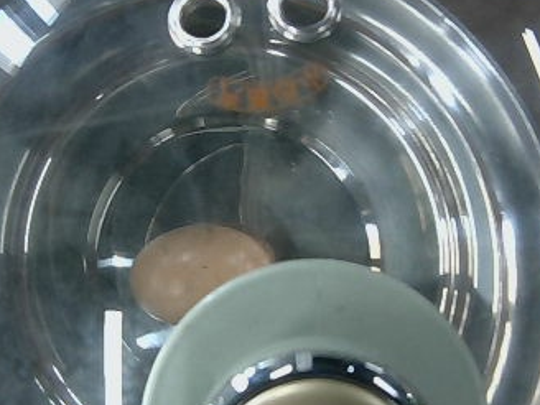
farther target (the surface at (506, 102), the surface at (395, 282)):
The surface at (506, 102).
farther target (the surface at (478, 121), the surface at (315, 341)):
The surface at (478, 121).
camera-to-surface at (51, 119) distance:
21 cm.
